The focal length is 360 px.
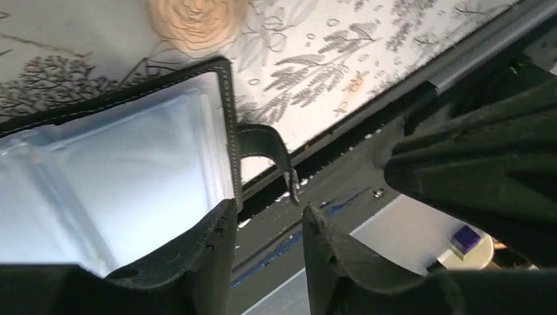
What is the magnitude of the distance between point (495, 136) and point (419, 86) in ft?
0.625

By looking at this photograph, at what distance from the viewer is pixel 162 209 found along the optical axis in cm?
16.9

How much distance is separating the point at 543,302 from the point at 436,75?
25.6 centimetres

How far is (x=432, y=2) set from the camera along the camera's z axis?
205 mm

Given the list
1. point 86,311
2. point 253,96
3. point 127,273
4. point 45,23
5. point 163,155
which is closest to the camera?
point 86,311

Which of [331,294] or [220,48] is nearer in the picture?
[331,294]

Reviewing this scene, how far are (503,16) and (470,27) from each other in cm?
3.7

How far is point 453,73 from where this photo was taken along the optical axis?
0.270m

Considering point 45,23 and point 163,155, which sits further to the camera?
point 163,155

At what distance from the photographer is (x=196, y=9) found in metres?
0.131

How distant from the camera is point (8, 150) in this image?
0.122 metres

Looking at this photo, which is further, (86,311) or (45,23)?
(45,23)

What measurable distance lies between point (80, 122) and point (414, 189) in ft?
0.369

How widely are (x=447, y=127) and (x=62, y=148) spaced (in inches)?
4.89

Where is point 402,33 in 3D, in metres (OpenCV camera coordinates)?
(0.072, -0.071, 0.207)

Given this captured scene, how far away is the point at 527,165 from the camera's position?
7.5 cm

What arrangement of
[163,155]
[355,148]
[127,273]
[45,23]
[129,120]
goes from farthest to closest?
[355,148] > [163,155] > [129,120] > [45,23] > [127,273]

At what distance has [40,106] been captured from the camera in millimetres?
120

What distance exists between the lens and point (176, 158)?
6.07 inches

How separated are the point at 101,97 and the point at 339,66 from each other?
0.393 ft

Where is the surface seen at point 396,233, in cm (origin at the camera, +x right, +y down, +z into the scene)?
(14.3, 9.1, 43.1)

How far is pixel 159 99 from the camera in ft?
0.447

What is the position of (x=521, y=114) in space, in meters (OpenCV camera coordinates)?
(0.053, -0.009, 0.078)
